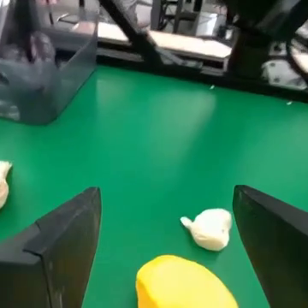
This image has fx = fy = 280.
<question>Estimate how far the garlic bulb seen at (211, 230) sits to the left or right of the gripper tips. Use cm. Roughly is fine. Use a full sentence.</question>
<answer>The horizontal offset in the image from the tool tip to the garlic bulb seen at (211, 230) is 5 centimeters right.</answer>
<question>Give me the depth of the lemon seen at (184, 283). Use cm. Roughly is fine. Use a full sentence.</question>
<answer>The image puts the lemon seen at (184, 283) at a depth of 17 centimeters.</answer>
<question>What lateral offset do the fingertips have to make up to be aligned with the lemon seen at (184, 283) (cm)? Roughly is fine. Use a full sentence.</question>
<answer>Centering the tool tip on the lemon seen at (184, 283) calls for a sideways translation of 2 centimeters right.</answer>
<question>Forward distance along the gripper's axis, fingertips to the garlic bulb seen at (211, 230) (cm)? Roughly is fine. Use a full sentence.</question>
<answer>Counting only the direction the gripper points, the garlic bulb seen at (211, 230) is ahead of the jaw tips by 9 centimeters.</answer>
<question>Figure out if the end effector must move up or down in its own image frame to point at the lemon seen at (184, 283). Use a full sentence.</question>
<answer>In the camera picture, the jaws need to travel toward the lemon seen at (184, 283) by going down.</answer>
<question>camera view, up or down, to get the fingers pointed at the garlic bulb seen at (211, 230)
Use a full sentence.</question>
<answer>Judging by the wrist camera, the tool tip reaches alignment with the garlic bulb seen at (211, 230) by moving down.</answer>
